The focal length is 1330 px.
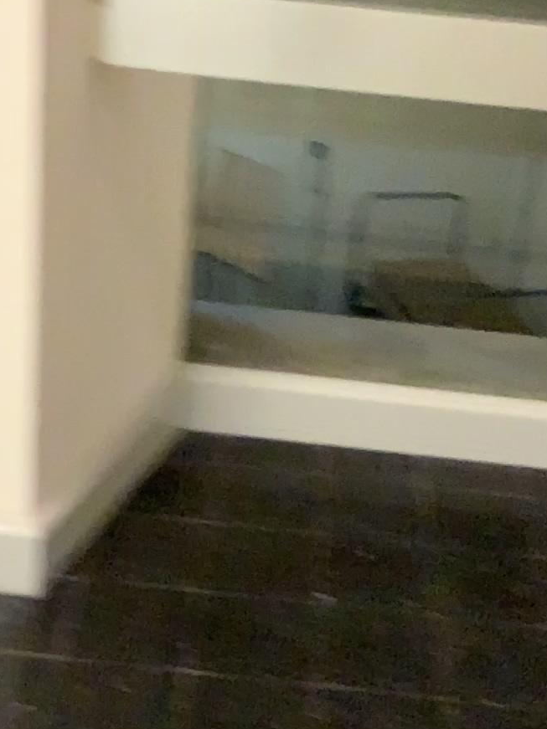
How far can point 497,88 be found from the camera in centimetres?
196

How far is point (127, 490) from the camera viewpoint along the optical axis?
245 centimetres

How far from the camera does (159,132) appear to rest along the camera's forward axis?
223 cm

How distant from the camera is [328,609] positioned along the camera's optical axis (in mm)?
2231

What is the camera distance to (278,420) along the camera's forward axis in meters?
2.65

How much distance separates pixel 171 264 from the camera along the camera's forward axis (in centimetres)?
245

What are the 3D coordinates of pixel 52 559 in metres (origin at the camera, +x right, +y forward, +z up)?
(-0.36, 2.21, -0.32)

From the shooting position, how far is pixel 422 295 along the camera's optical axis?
286 cm

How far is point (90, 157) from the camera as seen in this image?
2078 mm

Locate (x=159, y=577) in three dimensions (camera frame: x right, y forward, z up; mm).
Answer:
(-193, 2266, -360)

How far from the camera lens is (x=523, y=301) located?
289cm
